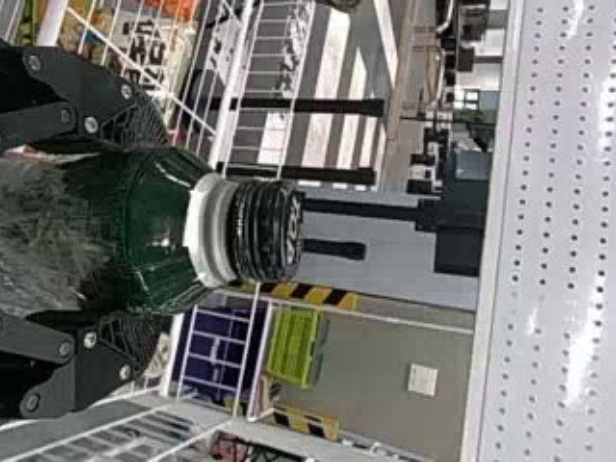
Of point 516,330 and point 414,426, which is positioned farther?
point 414,426

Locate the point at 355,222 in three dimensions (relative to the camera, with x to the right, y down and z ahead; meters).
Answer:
(0.254, -0.047, 2.259)

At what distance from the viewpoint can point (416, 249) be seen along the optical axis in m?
2.12

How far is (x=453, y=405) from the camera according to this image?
187.9cm

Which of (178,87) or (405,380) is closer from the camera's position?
(178,87)

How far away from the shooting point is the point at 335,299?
2.13m

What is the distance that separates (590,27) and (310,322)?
1.57 metres

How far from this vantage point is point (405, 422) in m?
1.93

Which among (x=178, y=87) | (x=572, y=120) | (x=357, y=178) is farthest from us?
(x=357, y=178)

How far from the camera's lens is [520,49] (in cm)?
45.7

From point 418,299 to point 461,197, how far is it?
2.673 feet

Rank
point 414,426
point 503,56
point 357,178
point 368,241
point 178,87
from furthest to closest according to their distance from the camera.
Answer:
point 368,241 > point 414,426 > point 357,178 > point 178,87 > point 503,56

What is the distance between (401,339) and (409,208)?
88.8 cm

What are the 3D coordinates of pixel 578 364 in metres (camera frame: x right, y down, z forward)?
(0.253, 0.125, 0.385)

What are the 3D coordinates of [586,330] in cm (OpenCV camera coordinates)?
(26.3, 9.4, 38.9)

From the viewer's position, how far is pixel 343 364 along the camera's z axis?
2.07 meters

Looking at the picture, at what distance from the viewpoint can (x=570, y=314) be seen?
15.55 inches

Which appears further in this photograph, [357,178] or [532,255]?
[357,178]

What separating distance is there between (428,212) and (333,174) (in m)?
0.54

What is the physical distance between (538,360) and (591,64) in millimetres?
313

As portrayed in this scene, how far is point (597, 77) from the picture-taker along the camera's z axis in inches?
16.87

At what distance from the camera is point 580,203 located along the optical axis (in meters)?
0.41

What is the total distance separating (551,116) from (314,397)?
1.91 m
